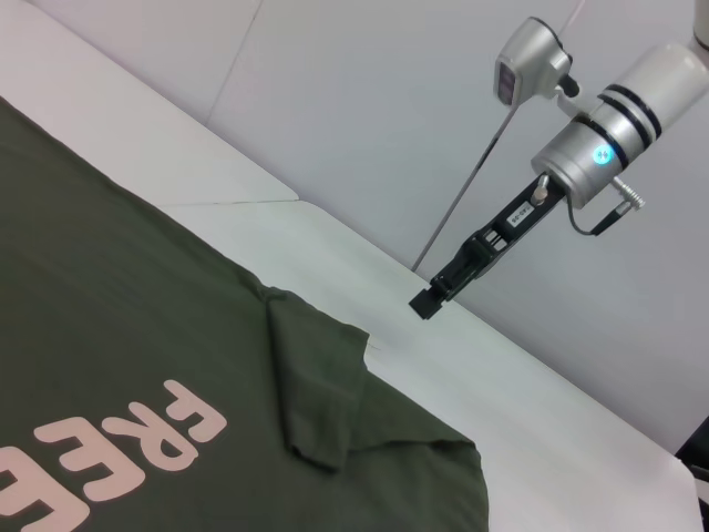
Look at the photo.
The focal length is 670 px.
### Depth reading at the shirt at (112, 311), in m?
0.447 m

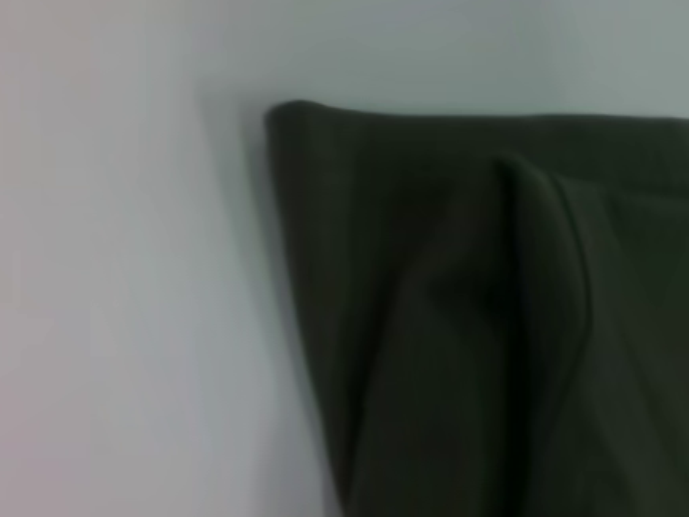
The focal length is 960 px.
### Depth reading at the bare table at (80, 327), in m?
0.179 m

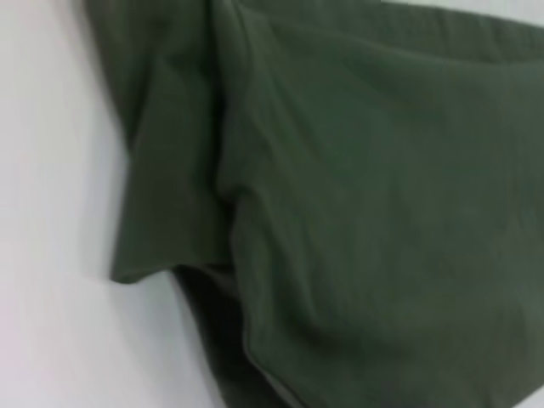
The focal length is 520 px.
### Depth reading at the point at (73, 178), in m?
0.220 m

